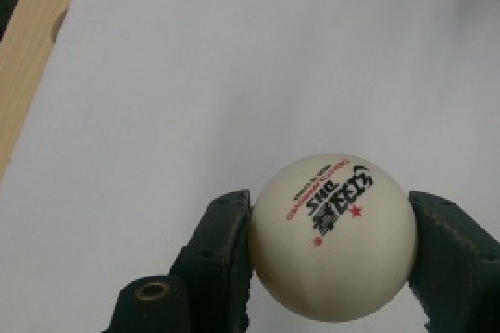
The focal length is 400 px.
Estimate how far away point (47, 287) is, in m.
0.32
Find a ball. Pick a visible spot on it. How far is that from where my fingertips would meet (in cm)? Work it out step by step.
Where the fingertips would meet: at (328, 224), depth ~ 11.4 cm
Ball: at (332, 235), depth ~ 7.5 cm
Ahead = object depth - fingertip depth = 7.5 - 11.4 = -3.9 cm
Right of the fingertips ~ -0.3 cm
Down from the fingertips ~ 0.0 cm
Straight-line distance = sqrt(ahead**2 + right**2 + down**2) = sqrt((-3.9)**2 + (-0.3)**2 + 0.0**2) = 3.9 cm
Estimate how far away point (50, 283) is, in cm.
32.0
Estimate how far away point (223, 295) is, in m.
0.07
